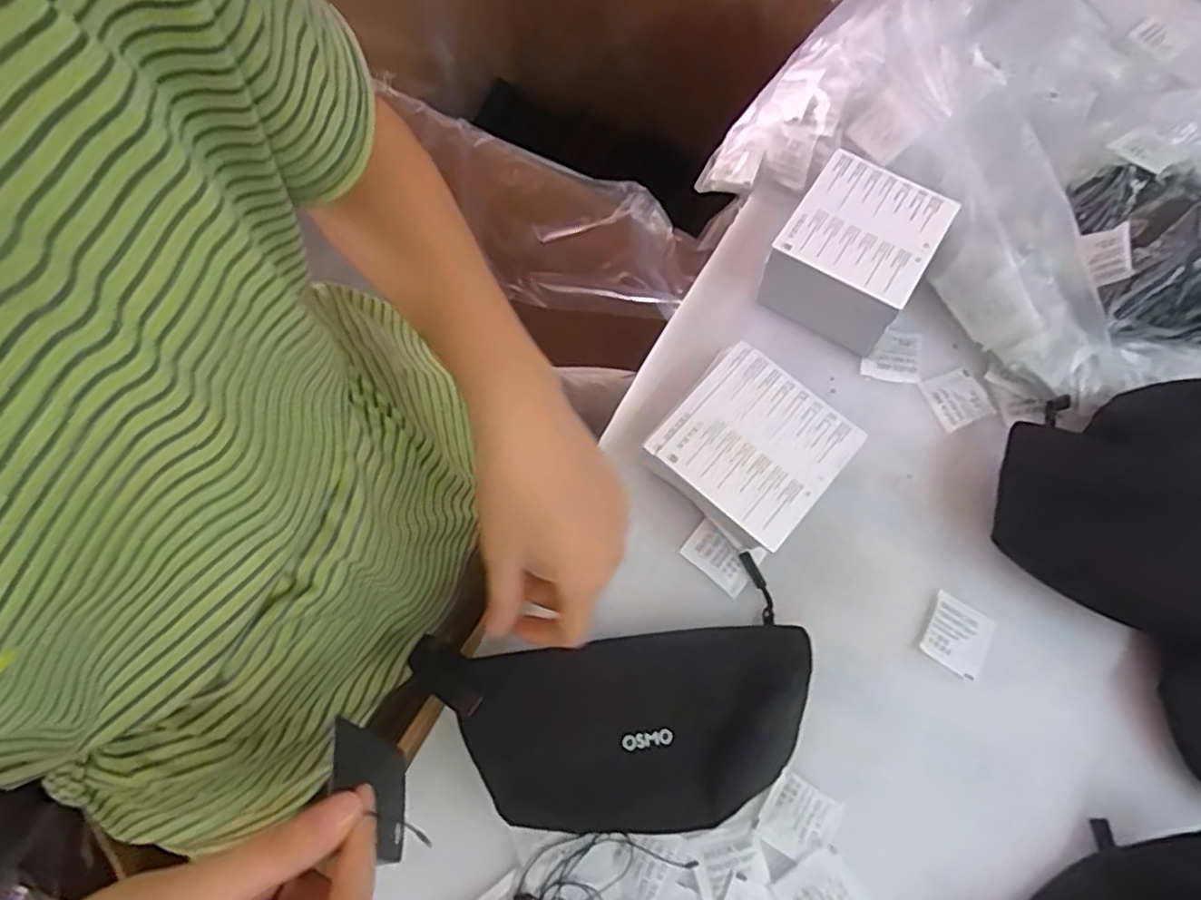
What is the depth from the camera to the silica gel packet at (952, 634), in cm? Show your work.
Edges: (968, 605), (945, 668)
Real size parallel to the image plane ≈ 4.0 cm
Apparent size = √((968 - 945)² + (668 - 605)²) = 67 px
Focal length ≈ 690 px
Depth = focal length · real size / apparent size = 690 · 4.0 / 67 = 41.2 cm
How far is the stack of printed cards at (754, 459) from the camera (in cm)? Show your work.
Edges: (687, 395), (817, 501)
Real size parallel to the image plane ≈ 10.6 cm
Apparent size = √((817 - 687)² + (501 - 395)²) = 168 px
Depth = focal length · real size / apparent size = 690 · 10.6 / 168 = 43.5 cm
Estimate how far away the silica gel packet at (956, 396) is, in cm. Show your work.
Edges: (944, 373), (970, 424)
Real size parallel to the image plane ≈ 3.9 cm
Apparent size = √((970 - 944)² + (424 - 373)²) = 57 px
Depth = focal length · real size / apparent size = 690 · 3.9 / 57 = 47.2 cm
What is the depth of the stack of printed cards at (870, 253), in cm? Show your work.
Edges: (895, 173), (808, 330)
Real size parallel to the image plane ≈ 12.3 cm
Apparent size = √((895 - 808)² + (330 - 173)²) = 179 px
Depth = focal length · real size / apparent size = 690 · 12.3 / 179 = 47.4 cm
